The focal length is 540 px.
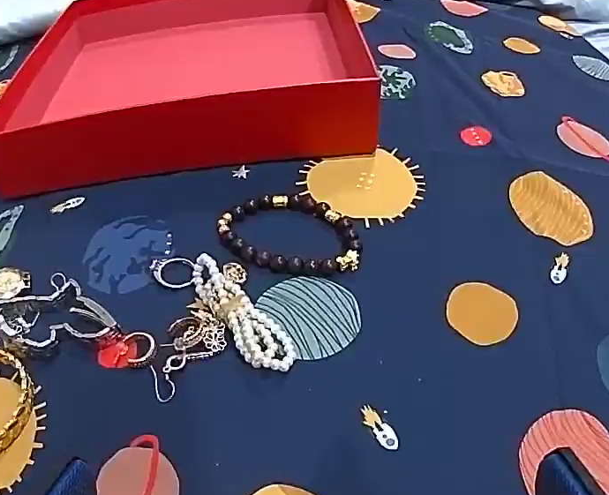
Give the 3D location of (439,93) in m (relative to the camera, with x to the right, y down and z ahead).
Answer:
(0.095, -0.111, 0.372)

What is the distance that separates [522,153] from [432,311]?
0.472 ft

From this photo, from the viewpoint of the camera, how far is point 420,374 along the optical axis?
219 millimetres

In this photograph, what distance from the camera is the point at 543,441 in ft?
0.636

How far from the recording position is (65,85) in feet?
1.371

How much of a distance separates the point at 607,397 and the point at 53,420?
24.2 centimetres

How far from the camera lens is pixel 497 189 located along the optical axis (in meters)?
0.299

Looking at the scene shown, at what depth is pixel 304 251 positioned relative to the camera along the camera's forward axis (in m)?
0.271

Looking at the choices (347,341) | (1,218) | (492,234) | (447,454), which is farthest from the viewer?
(1,218)

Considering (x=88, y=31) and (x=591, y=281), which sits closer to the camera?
(x=591, y=281)

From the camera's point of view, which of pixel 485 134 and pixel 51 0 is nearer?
pixel 485 134

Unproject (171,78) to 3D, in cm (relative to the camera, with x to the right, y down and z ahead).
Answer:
(-10.3, -13.3, 40.4)

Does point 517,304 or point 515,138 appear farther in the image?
point 515,138

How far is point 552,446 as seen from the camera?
0.192 m

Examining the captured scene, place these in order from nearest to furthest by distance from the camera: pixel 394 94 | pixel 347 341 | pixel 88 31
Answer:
pixel 347 341 → pixel 394 94 → pixel 88 31

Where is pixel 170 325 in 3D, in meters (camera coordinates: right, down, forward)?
(-0.061, 0.035, 0.243)

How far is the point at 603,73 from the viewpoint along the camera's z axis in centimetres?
41.0

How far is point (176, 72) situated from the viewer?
411 millimetres

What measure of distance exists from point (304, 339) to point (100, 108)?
259 millimetres

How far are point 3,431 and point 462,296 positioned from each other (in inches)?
8.48

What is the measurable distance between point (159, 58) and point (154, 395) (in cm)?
31.2

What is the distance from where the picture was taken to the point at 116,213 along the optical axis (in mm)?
297

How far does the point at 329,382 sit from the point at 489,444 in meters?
0.070
